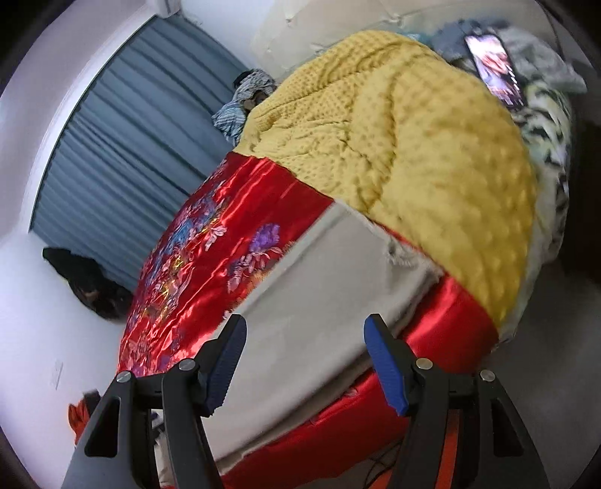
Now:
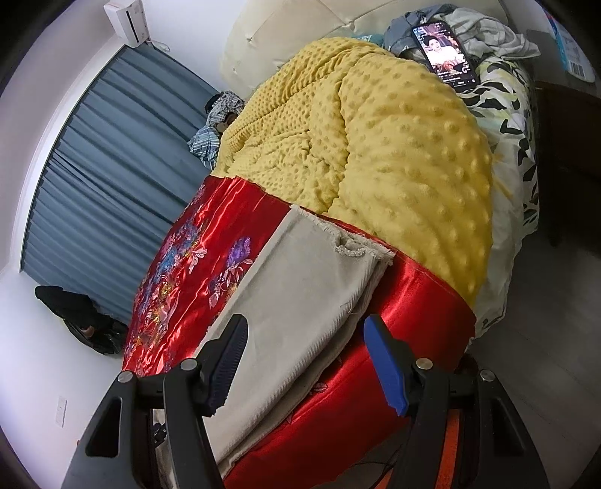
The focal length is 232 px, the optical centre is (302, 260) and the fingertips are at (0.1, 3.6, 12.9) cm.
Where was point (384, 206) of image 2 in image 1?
[436, 221]
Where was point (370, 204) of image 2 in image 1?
[419, 216]
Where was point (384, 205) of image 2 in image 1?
[436, 221]
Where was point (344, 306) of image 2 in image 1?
[390, 315]
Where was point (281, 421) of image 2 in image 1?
[305, 421]
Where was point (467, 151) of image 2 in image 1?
[519, 182]
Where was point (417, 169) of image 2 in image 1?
[471, 191]
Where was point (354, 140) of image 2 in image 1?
[406, 145]
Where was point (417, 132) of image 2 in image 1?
[476, 153]
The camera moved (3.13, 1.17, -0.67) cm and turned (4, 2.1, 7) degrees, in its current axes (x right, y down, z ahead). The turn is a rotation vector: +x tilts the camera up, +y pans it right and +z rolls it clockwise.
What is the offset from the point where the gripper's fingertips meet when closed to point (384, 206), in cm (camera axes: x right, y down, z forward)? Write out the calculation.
In image 1: (436, 221)
Lens distortion: too large to triangulate
Depth ≈ 17.6 cm
Right of the camera ≈ 6.6 cm
Down from the camera ≈ -4.4 cm
From the fingertips = (right, down, depth) − fingertips = (6.6, -4.4, 17.6) − (0.1, 3.6, 12.9) = (6.5, -8.0, 4.7) cm
If I closed now, would that point be between the fingertips? no
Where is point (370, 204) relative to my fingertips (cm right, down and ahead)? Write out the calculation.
In image 1: (419, 216)
Lens distortion: too large to triangulate
Depth ≈ 19.2 cm
Right of the camera ≈ 5.9 cm
Down from the camera ≈ -4.9 cm
From the fingertips = (right, down, depth) − fingertips = (5.9, -4.9, 19.2) − (0.1, 3.6, 12.9) = (5.8, -8.5, 6.3) cm
If I closed now, would that point be between the fingertips? no
